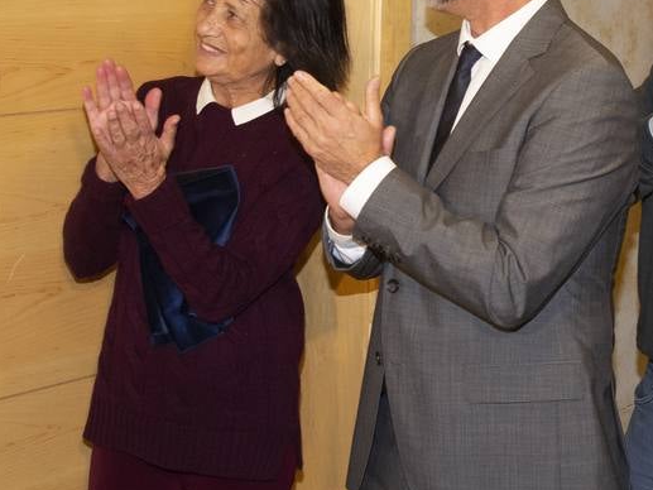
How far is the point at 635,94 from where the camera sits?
2.83 m

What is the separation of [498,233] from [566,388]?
1.01ft

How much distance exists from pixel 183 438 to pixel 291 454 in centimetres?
25

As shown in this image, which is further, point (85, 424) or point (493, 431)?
point (85, 424)

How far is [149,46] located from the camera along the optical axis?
328cm

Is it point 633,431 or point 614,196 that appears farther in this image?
point 633,431

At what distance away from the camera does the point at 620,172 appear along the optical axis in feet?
8.89

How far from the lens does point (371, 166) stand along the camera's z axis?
2629 millimetres

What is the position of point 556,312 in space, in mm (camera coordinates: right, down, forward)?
(394, 117, 2731)

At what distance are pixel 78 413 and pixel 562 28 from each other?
4.08 ft

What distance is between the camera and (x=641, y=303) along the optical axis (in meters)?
3.27

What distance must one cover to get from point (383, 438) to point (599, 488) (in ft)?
1.41

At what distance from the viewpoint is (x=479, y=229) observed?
259 cm

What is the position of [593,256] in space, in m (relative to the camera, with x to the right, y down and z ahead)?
(0.47, 0.02, 2.80)

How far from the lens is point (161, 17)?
10.8 ft

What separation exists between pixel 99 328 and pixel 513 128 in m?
1.03

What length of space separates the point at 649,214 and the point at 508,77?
0.66 m

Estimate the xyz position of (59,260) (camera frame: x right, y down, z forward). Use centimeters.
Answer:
(-51, 3, 319)

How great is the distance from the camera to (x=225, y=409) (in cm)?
305

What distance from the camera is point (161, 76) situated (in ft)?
11.0
